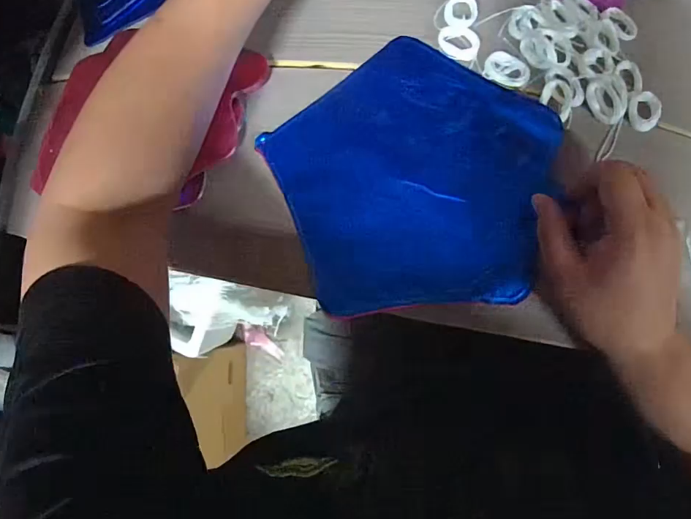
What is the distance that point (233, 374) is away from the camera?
1065 mm

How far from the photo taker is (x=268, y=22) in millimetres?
397

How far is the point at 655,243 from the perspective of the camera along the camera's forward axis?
225 millimetres

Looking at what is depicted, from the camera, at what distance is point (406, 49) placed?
36.5 centimetres

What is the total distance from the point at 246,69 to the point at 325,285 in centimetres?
21.2

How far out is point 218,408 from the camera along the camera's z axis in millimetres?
971

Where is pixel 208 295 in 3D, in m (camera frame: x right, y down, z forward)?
(-0.225, 0.057, 0.717)

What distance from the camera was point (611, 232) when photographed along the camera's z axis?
0.244m

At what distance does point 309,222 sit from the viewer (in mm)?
362

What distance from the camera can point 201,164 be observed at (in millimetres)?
387

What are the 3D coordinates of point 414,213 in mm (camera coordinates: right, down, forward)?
(53, -36, 345)

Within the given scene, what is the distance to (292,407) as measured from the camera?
1.167 m

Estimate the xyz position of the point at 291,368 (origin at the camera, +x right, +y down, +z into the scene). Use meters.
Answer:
(-0.146, 0.291, 1.180)
